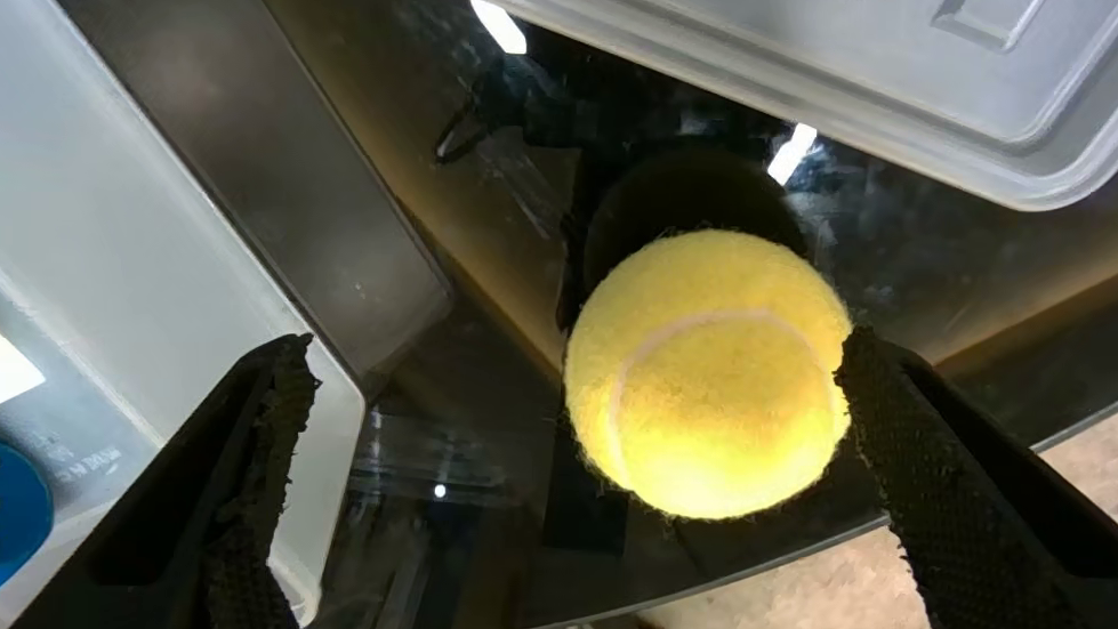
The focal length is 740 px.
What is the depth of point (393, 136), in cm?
18.6
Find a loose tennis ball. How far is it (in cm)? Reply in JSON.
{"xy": [707, 370], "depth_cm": 14.5}
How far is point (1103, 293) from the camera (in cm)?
18.0
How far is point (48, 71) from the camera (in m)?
0.175
